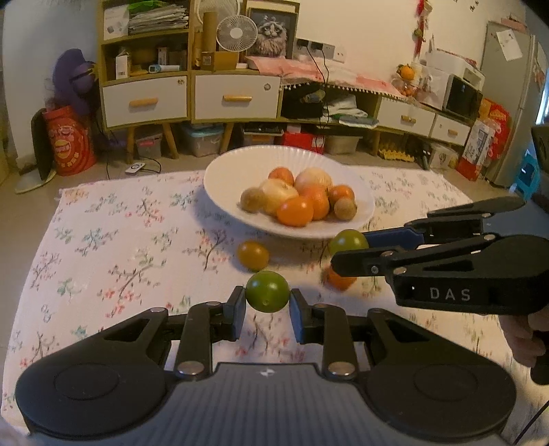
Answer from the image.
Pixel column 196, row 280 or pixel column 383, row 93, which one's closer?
pixel column 196, row 280
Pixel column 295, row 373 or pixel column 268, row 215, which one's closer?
pixel column 295, row 373
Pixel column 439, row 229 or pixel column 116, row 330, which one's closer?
pixel column 116, row 330
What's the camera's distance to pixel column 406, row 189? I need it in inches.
16.3
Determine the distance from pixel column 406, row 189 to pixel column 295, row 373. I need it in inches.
17.8
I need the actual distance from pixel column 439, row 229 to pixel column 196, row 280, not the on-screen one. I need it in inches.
8.1
